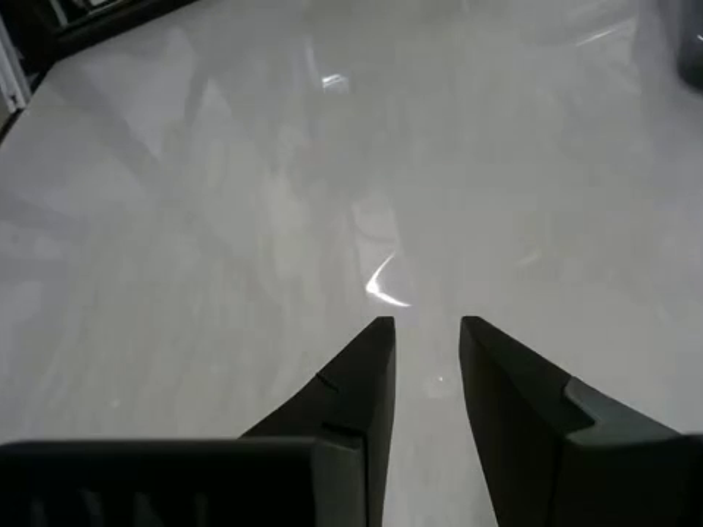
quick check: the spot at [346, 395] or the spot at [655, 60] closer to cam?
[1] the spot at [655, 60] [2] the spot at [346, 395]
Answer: 2
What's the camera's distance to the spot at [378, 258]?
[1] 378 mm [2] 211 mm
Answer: 2
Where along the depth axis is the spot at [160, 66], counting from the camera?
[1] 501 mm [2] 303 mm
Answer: 1
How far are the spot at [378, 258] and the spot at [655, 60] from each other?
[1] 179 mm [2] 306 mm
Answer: 1
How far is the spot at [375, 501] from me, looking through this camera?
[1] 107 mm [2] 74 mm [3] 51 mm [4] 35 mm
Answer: 2
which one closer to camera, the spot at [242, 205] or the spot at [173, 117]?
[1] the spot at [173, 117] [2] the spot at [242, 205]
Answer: 2
